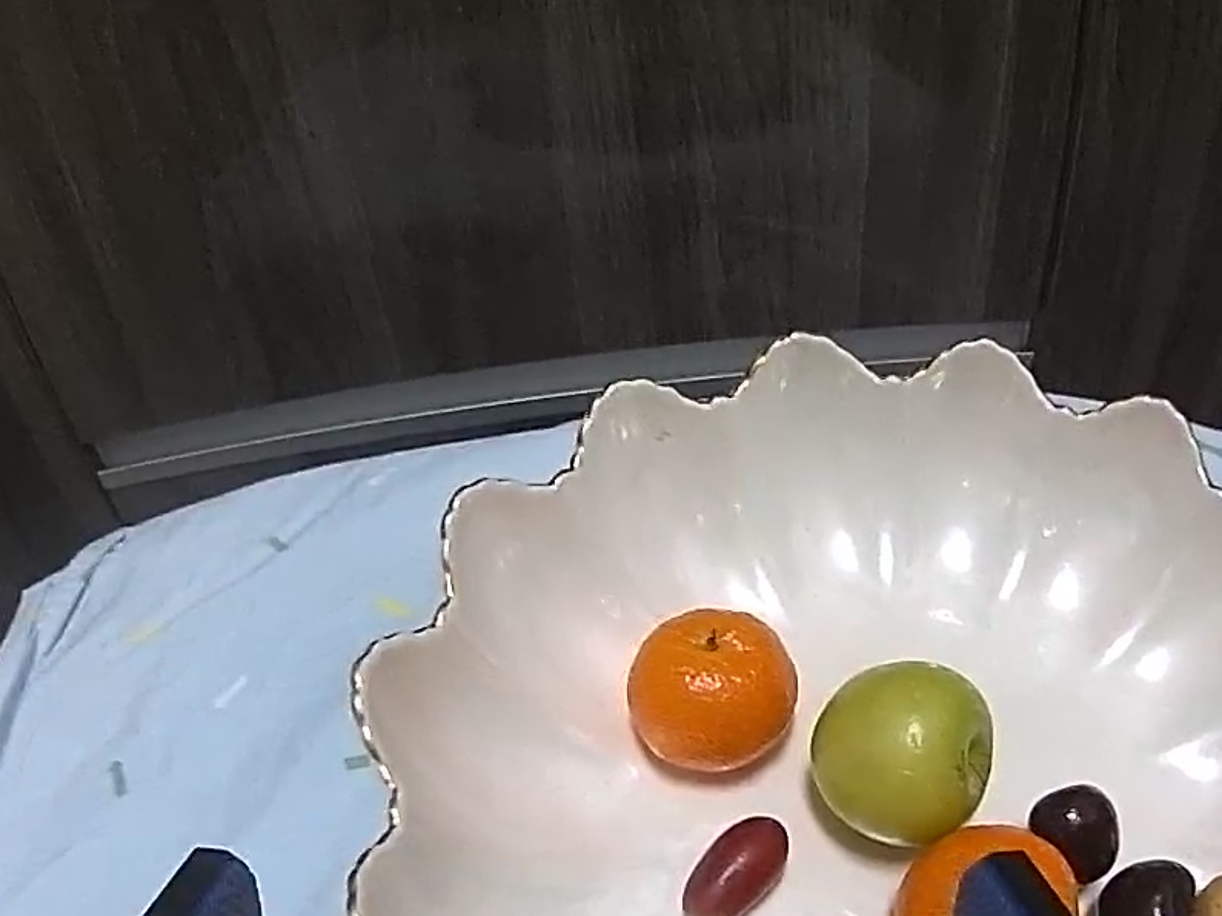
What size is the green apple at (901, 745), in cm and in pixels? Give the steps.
True size ~ 4.7 cm
Opposite edges: (901, 661), (901, 842)
Size in the image = 842 - 661 = 181 px
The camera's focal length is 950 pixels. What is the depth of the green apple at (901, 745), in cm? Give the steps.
Depth = focal length * true size / size in the image = 950 * 4.7 / 181 = 24.7 cm
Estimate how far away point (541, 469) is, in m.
0.38
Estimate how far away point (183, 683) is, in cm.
31.6
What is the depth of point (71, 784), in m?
0.29
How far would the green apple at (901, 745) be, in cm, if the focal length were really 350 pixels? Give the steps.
Depth = focal length * true size / size in the image = 350 * 4.7 / 181 = 9.1 cm
